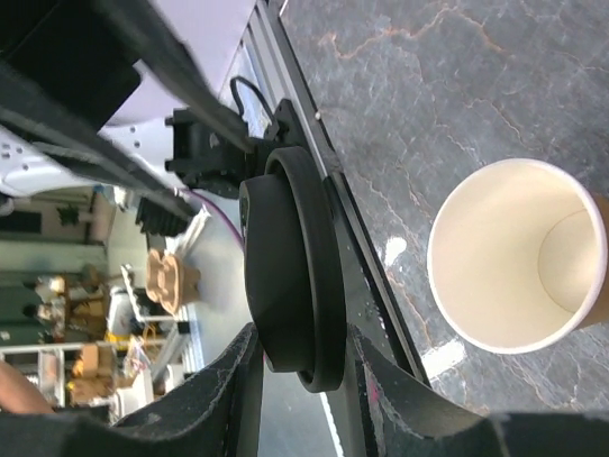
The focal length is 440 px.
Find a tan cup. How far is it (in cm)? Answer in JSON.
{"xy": [538, 258], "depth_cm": 27.7}
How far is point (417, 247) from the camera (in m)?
0.370
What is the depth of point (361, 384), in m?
0.096
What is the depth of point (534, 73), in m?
0.285
